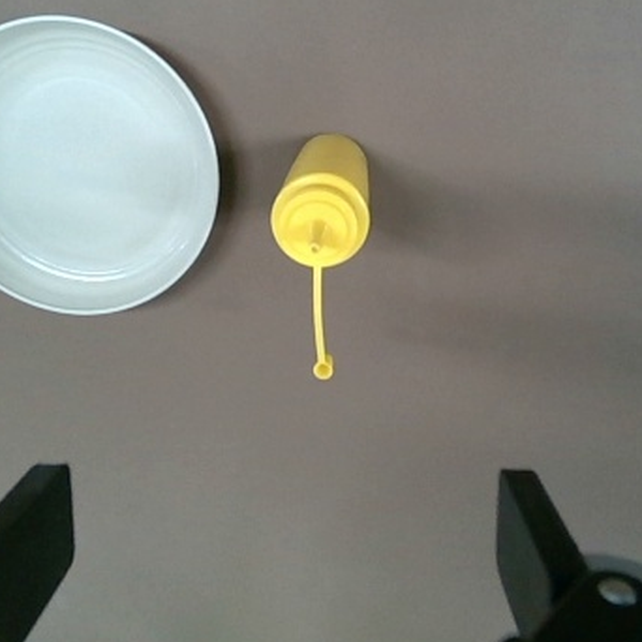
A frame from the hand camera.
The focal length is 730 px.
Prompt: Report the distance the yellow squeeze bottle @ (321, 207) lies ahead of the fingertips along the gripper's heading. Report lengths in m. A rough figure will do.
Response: around 0.18 metres

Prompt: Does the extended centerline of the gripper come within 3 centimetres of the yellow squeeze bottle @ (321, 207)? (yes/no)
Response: no

